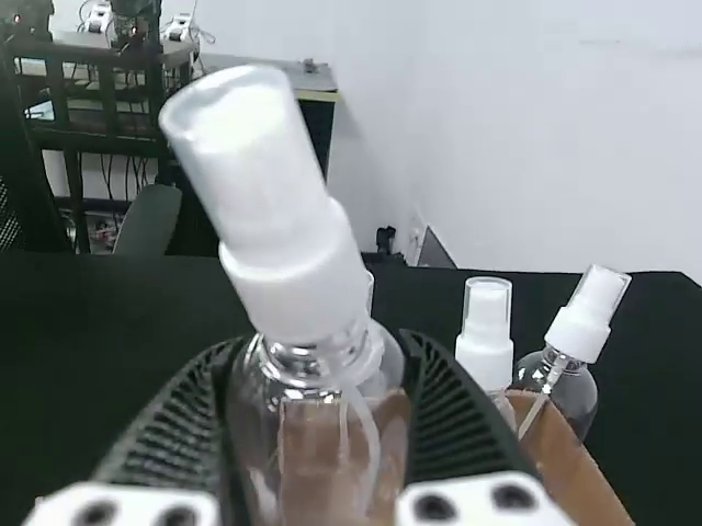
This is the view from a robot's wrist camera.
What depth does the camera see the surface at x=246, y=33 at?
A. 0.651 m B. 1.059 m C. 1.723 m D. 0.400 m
C.
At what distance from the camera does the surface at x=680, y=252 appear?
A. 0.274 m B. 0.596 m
B.
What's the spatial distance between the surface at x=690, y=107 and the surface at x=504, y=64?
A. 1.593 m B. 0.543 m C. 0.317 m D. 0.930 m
B.
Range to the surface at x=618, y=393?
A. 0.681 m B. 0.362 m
B.
